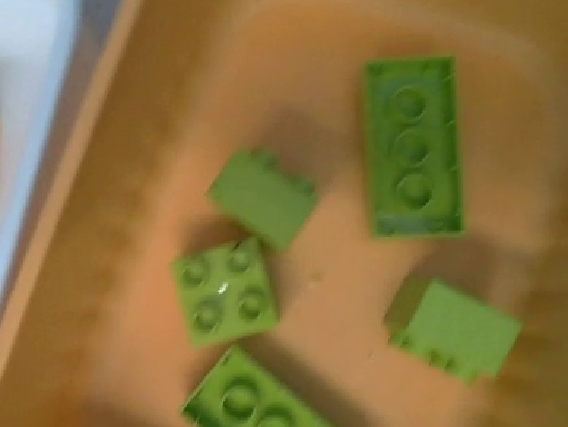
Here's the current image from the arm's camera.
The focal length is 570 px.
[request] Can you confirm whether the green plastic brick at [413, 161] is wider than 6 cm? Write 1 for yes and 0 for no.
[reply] 0
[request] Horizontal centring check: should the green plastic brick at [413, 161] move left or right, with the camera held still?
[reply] left
